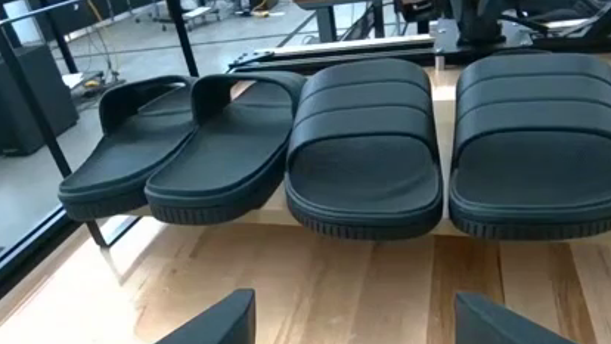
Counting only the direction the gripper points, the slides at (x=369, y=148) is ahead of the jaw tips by 19.7cm.
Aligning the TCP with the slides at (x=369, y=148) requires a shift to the right.
